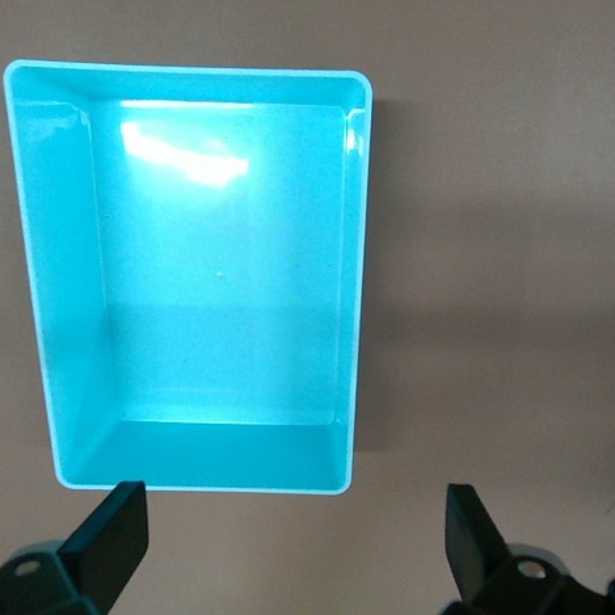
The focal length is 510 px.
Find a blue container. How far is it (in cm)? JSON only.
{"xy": [190, 196], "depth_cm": 44.9}
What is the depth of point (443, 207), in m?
0.46
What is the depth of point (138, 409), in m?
0.51
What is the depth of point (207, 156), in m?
0.44
